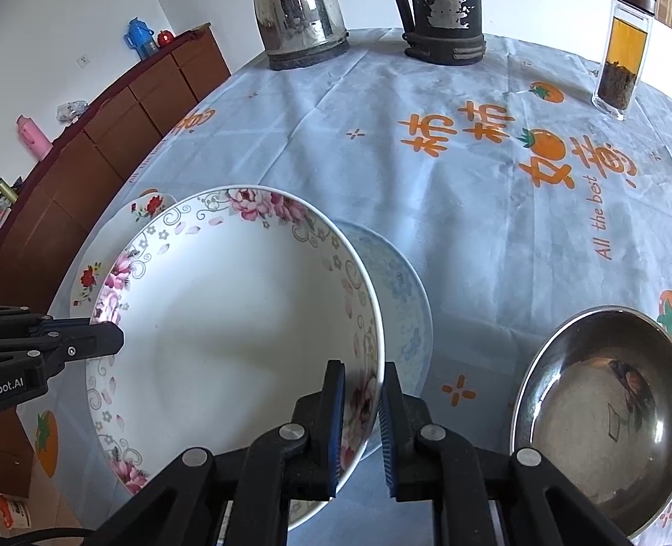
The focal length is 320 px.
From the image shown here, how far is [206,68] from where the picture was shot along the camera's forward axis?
1855mm

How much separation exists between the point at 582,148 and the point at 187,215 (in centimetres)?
38.4

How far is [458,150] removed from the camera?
0.281m

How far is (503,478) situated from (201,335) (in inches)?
6.22

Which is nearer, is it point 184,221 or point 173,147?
point 184,221

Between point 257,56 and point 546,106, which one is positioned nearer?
point 546,106

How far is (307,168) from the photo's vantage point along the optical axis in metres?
0.311

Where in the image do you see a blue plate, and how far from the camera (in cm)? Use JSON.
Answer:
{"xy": [405, 305], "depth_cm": 18.7}

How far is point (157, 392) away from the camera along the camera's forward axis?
0.500 feet

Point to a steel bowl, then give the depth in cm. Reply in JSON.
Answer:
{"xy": [605, 413], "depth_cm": 11.7}

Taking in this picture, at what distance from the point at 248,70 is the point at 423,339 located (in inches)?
25.15

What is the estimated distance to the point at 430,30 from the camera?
356 millimetres

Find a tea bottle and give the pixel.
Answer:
(626, 49)

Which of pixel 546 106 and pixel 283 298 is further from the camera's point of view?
pixel 546 106

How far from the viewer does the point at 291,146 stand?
0.340m

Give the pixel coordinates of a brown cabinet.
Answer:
[97,151]

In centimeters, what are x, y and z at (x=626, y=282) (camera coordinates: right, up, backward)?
(23.4, -0.4, -17.4)

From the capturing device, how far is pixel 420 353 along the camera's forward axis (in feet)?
0.546

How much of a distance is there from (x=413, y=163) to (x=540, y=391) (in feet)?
0.744

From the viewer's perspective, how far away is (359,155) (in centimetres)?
30.3

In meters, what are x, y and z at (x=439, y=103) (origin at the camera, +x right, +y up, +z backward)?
(0.122, 0.209, -0.331)

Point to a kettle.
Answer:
[297, 7]
